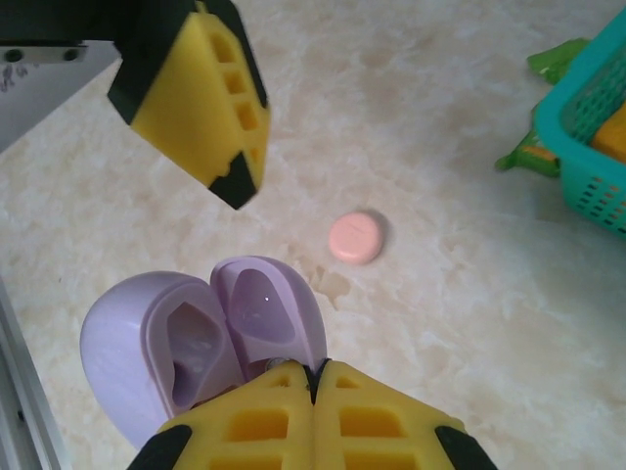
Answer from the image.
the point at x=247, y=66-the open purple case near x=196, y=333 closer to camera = The open purple case near x=196, y=333.
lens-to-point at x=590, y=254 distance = 29.9 centimeters.
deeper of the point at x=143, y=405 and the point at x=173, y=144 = The point at x=173, y=144.
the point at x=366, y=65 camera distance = 44.6 centimeters.
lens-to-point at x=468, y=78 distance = 39.9 centimeters.
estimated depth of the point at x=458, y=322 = 30.4 centimeters.
